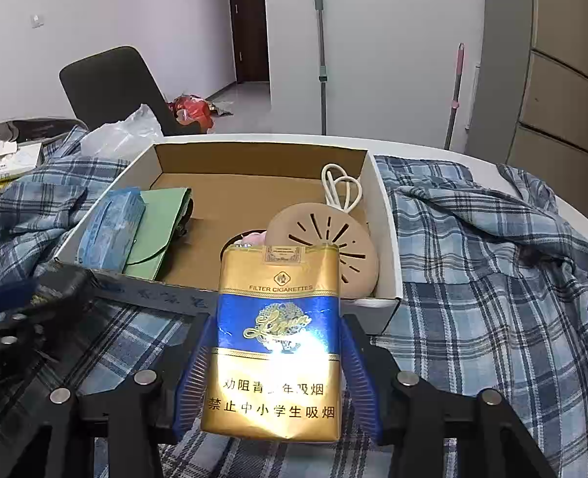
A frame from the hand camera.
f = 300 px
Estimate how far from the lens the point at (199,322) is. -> ~0.105 metres
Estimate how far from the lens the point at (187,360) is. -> ~0.083 metres
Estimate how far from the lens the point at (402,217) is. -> ~0.276 metres
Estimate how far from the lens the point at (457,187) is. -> ~0.311 metres
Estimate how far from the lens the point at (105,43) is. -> ~1.442 metres
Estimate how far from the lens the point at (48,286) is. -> ~0.147 metres
